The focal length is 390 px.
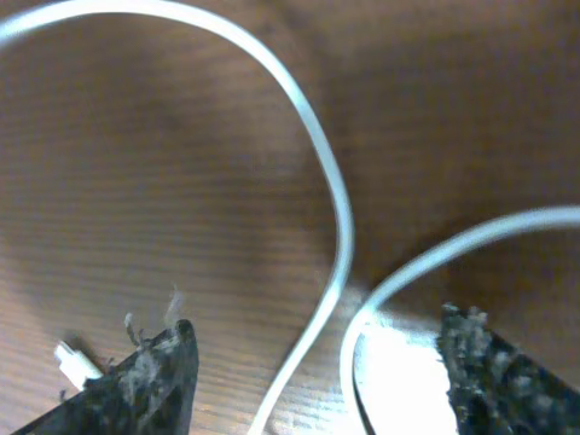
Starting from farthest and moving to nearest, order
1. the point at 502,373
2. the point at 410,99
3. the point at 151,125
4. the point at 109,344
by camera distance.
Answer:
the point at 109,344 → the point at 151,125 → the point at 410,99 → the point at 502,373

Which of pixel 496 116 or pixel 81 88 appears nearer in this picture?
pixel 496 116

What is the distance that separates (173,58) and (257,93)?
2.8cm

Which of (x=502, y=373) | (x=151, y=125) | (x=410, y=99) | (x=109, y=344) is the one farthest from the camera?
(x=109, y=344)

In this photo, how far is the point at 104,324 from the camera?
0.145 metres

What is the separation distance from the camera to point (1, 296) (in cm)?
16.8

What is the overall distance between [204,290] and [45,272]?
2.86 inches

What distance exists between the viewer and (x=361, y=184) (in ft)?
0.315

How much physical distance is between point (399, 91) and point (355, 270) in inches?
1.78

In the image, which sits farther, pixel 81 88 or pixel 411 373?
pixel 81 88

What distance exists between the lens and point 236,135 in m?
0.108

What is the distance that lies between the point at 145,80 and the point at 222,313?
0.073m

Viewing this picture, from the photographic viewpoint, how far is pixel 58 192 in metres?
0.141

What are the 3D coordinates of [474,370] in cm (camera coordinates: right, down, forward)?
(3.5, 2.9, 7.2)

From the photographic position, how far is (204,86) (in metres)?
0.108

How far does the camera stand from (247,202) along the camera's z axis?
4.35 inches

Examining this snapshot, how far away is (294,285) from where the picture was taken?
110 millimetres

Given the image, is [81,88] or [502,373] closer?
[502,373]

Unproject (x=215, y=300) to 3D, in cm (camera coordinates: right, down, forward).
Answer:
(-2.3, 2.5, 12.2)

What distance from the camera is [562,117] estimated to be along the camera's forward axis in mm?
76

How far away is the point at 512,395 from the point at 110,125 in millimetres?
125

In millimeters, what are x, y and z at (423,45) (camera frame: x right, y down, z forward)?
(29, -38, 84)

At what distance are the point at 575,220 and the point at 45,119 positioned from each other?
15.7cm
